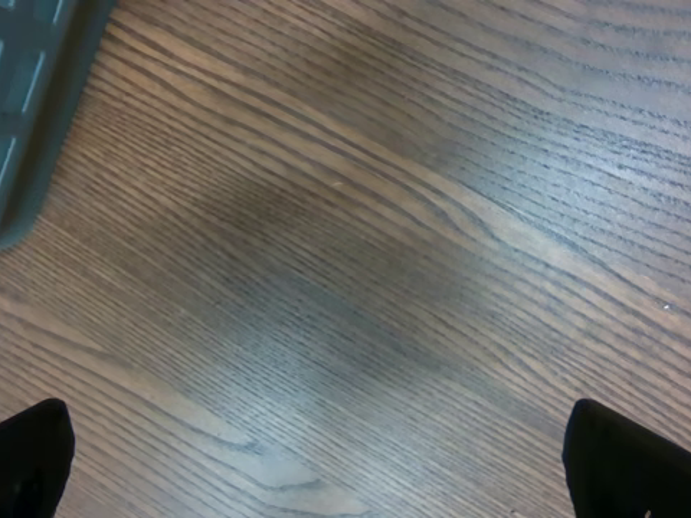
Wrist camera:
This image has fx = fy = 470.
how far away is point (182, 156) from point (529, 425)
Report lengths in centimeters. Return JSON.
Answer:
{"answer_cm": 20.4}
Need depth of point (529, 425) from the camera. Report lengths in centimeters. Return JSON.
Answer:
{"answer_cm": 21.8}
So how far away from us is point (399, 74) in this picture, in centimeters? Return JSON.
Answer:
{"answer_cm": 19.8}
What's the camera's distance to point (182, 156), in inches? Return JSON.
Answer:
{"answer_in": 8.6}
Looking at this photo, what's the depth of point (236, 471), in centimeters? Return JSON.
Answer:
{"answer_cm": 24.6}
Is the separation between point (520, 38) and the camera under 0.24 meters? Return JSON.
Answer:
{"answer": true}
